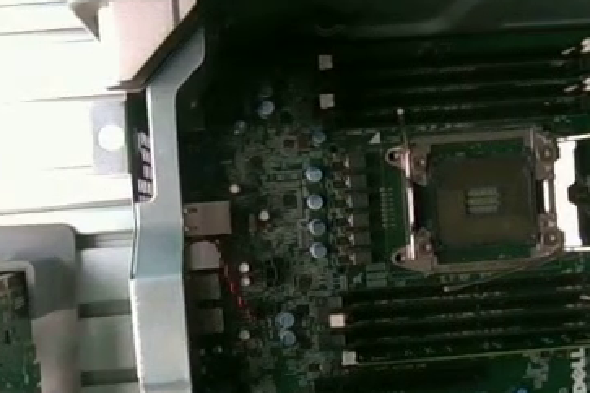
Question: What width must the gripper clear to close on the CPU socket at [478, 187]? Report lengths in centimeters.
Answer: 8.2 cm

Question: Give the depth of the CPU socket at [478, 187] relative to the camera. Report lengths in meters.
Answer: 0.351 m

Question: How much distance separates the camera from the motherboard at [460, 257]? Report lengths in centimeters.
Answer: 35.2 cm

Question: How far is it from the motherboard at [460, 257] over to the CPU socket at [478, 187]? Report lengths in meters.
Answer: 0.040 m

